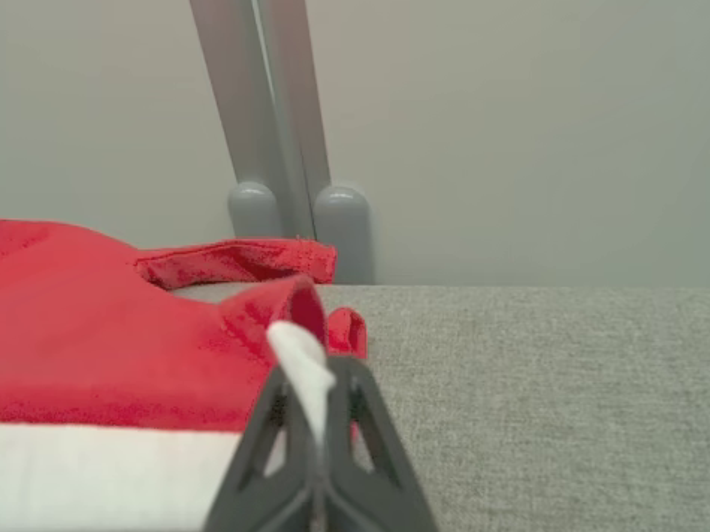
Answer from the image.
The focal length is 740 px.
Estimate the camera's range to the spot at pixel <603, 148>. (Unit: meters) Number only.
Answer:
0.491
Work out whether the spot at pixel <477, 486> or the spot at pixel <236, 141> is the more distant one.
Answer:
spot at pixel <236, 141>
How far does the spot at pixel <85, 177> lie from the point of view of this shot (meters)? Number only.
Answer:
0.563
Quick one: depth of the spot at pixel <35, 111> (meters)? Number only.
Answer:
0.531
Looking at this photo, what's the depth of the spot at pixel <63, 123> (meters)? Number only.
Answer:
0.535
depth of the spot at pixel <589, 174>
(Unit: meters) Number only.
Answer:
0.504
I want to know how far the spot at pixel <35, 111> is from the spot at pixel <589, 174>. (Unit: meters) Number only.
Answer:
0.392
